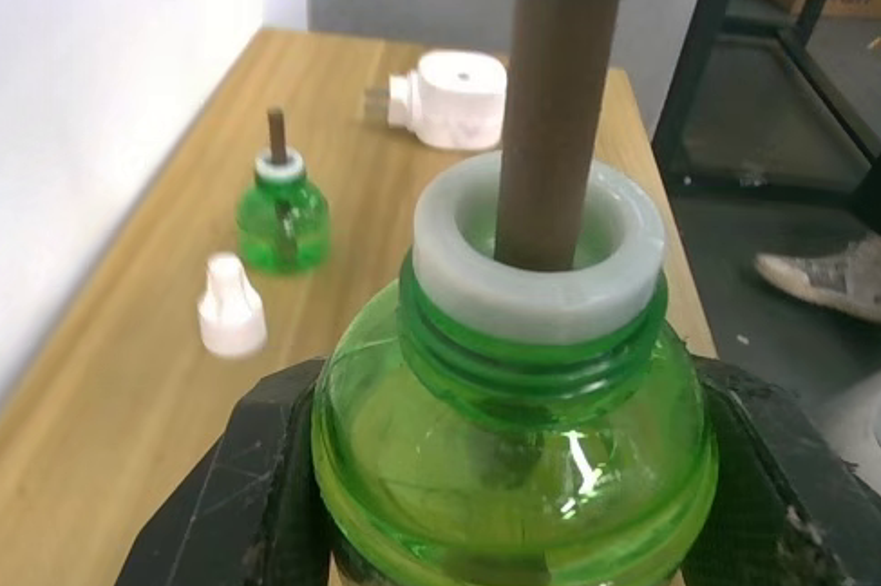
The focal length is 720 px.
Length of the small white cap @ (232,308) in mm? Return JSON.
=> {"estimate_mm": 45}
Tell me: the small white cap @ (232,308) or the brown wick @ (563,64), which is nearer the camera? Return JSON.
=> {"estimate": "brown wick"}
How much is the width of the small white cap @ (232,308) in mm? Return JSON.
=> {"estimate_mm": 25}
Which is farther from the spot the photo was taken from, the green liquid bottle @ (512,482) or the mosquito repellent heater @ (445,98)? Return JSON.
=> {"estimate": "mosquito repellent heater"}
